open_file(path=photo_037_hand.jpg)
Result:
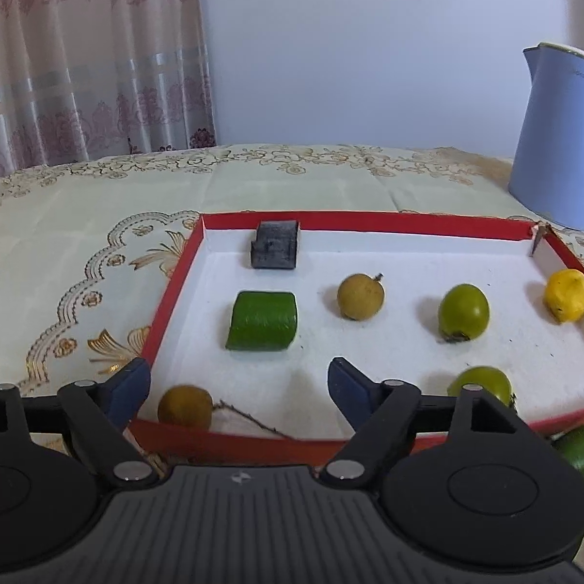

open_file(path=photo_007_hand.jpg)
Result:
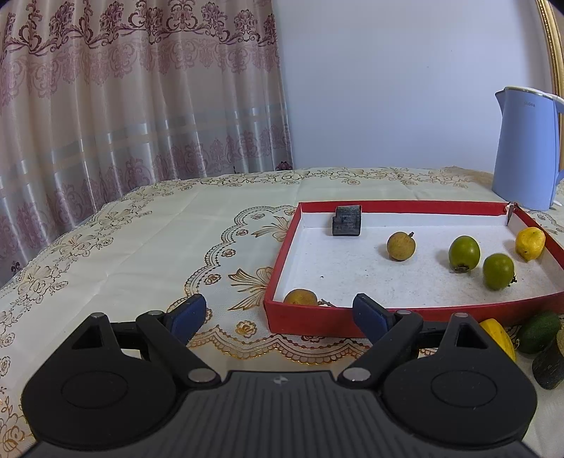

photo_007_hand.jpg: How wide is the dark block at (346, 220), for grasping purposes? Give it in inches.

Just about 1.3 inches.

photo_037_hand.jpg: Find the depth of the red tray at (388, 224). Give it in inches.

Roughly 10.9 inches from the viewpoint.

